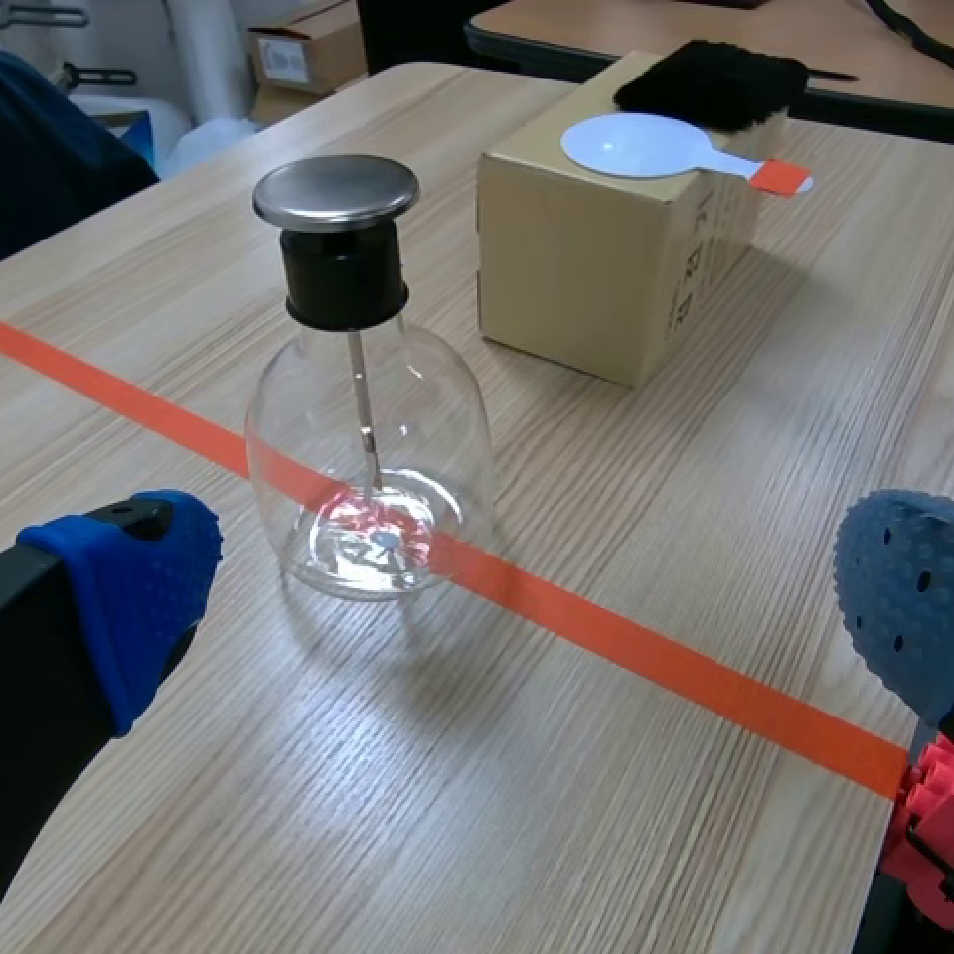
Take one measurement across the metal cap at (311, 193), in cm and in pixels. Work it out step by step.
True size: about 4.8 cm
Opposite edges: (253, 193), (418, 193)
Size in the image = 418 - 253 = 165 px
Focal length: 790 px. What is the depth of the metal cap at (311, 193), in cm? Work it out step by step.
Distance = focal length * true size / size in the image = 790 * 4.8 / 165 = 23.0 cm
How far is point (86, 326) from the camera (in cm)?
46.4
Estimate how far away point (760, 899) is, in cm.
23.0
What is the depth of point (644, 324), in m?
0.375
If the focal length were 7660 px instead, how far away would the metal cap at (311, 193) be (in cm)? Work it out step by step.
Distance = focal length * true size / size in the image = 7660 * 4.8 / 165 = 222.8 cm
